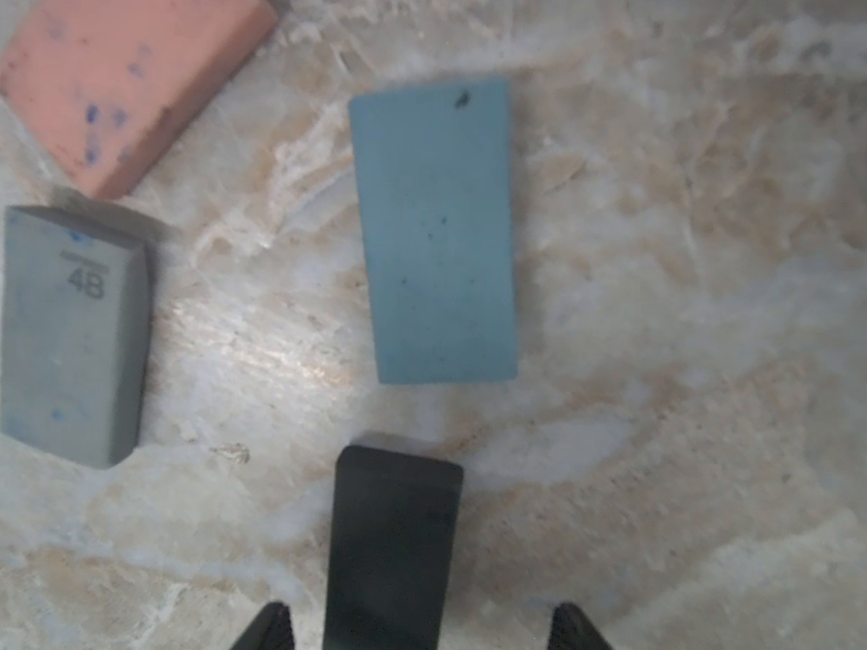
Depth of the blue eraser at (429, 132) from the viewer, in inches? Looks like 3.0 in.
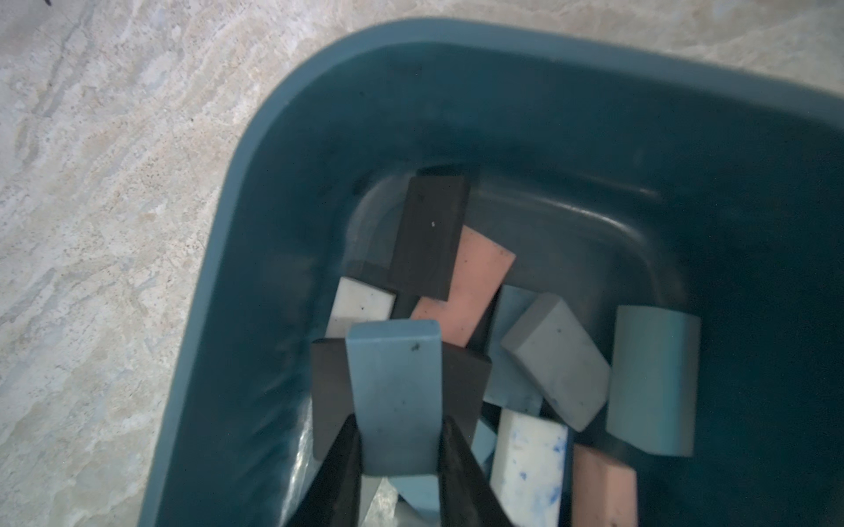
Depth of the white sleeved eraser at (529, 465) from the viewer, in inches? Looks like 4.3 in.
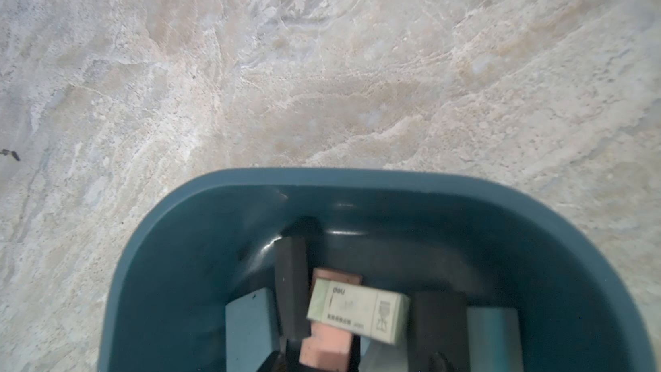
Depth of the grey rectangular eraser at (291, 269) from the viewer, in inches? Looks like 5.1 in.
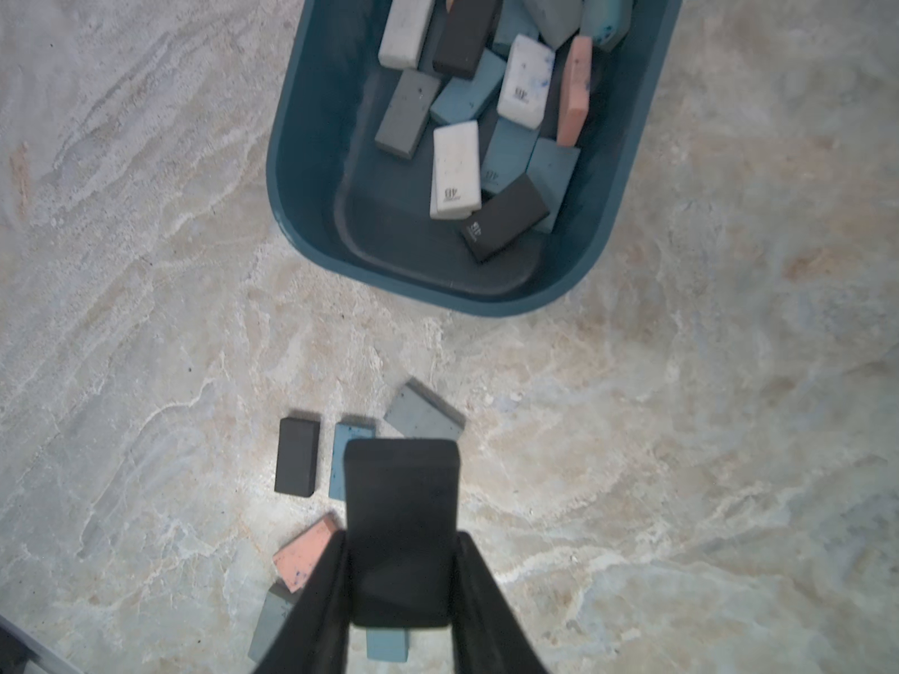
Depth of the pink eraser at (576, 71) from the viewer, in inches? Looks like 7.6 in.
